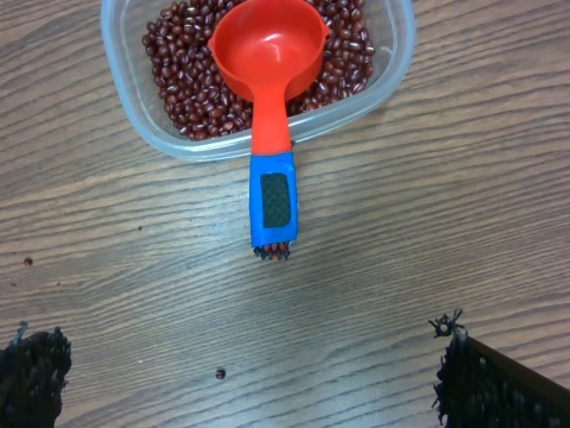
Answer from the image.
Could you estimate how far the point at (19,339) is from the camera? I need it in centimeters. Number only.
27.9
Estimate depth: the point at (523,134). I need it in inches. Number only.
10.8
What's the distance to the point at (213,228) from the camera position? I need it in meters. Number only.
0.276
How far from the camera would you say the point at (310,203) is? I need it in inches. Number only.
10.9
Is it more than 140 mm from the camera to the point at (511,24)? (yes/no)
yes
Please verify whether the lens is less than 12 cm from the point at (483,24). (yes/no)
no
